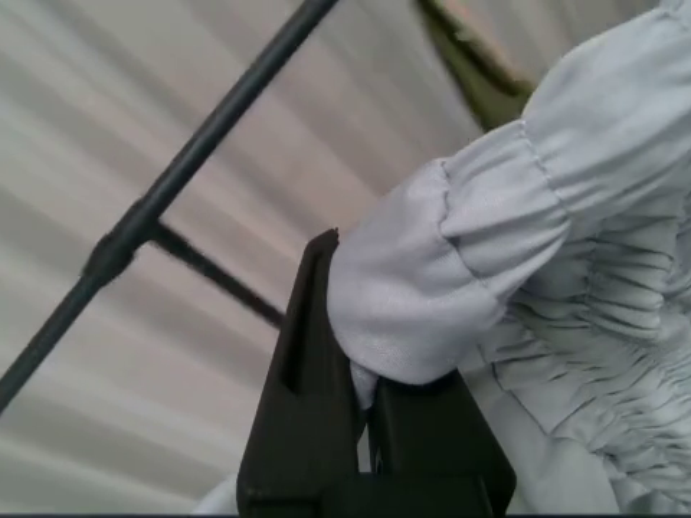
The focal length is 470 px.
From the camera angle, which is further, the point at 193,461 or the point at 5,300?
the point at 193,461

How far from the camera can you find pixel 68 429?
3.562ft

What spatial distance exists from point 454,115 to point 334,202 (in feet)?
1.369

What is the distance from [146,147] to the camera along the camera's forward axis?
3.108ft

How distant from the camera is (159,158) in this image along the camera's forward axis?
3.167ft

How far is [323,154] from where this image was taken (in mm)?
1170

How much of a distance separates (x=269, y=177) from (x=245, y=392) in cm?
60.7

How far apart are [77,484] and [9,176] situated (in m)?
0.792

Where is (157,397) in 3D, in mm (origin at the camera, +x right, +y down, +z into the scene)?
(-493, 365, 1181)

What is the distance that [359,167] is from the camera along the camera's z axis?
123.3 centimetres

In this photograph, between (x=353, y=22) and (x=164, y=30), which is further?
(x=353, y=22)

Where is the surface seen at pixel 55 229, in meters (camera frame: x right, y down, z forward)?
(-0.599, -0.061, 0.911)

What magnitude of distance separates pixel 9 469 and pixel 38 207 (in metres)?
0.648

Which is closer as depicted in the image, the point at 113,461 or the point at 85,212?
the point at 85,212

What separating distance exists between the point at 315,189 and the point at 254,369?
523mm

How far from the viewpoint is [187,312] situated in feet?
3.733

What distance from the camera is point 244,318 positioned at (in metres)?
1.224

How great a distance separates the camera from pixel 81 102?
0.856 m

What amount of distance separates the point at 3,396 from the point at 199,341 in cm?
78.5

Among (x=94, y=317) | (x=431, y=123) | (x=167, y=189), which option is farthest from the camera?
(x=431, y=123)

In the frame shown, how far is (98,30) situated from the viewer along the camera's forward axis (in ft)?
2.728

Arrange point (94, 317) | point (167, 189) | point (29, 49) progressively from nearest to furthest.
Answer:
point (167, 189) → point (29, 49) → point (94, 317)

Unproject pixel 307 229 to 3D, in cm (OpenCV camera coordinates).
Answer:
(-10.2, -7.6, 121.9)
